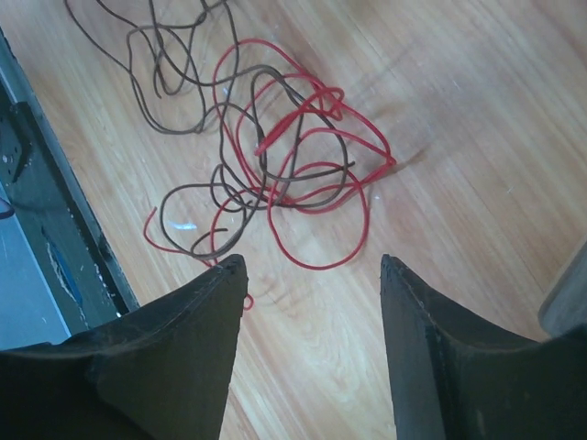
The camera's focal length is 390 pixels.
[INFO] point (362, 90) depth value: 18 centimeters
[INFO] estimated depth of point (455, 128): 16 centimeters
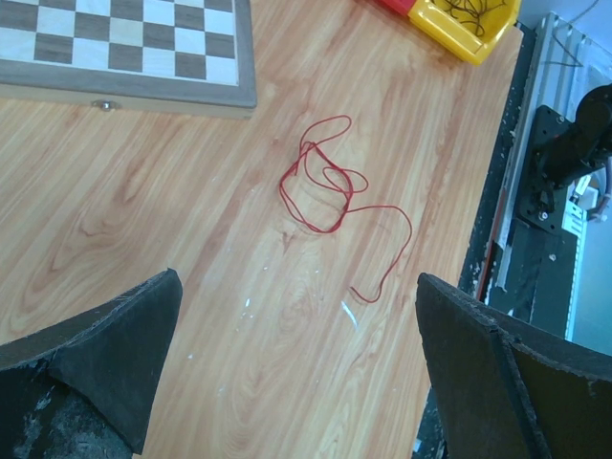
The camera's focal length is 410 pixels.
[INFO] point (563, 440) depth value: 7 centimeters
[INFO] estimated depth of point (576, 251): 55 centimeters
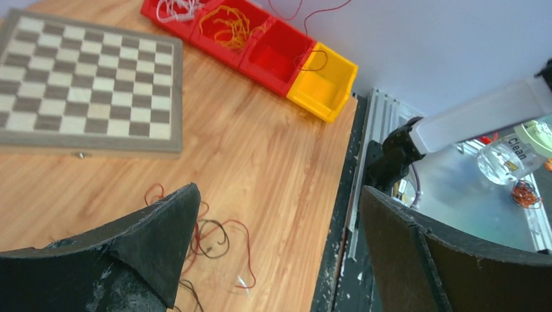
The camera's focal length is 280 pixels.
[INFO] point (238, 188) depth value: 50 centimeters
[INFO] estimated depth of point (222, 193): 48 centimeters
